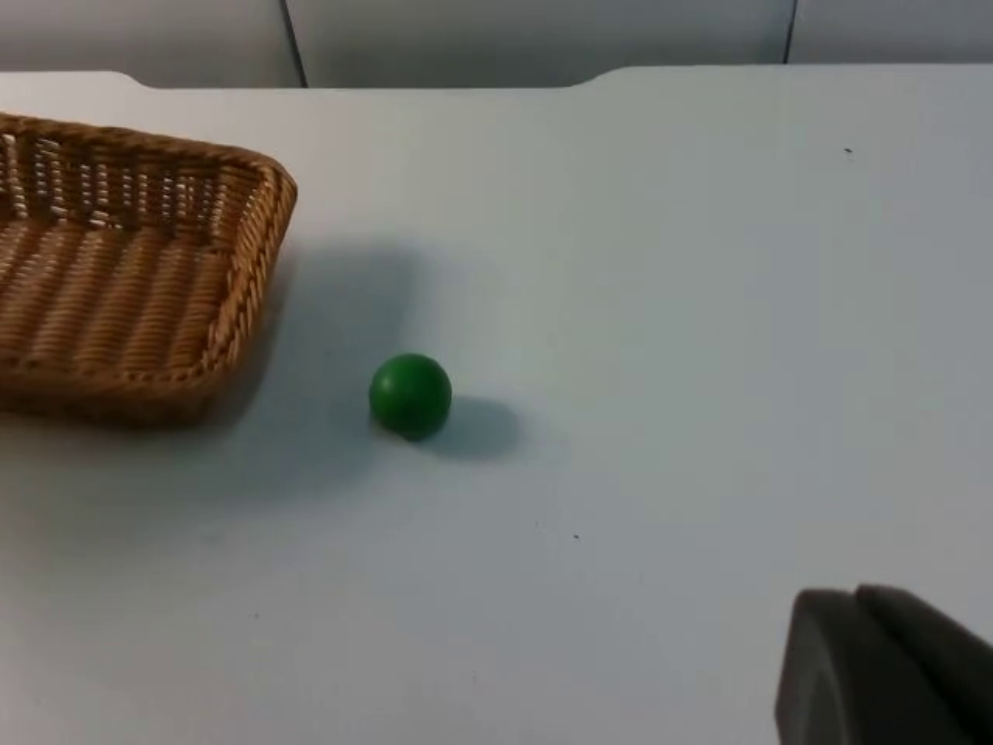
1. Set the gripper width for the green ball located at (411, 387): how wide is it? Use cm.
4.2
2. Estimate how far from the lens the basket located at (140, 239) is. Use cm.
60.8
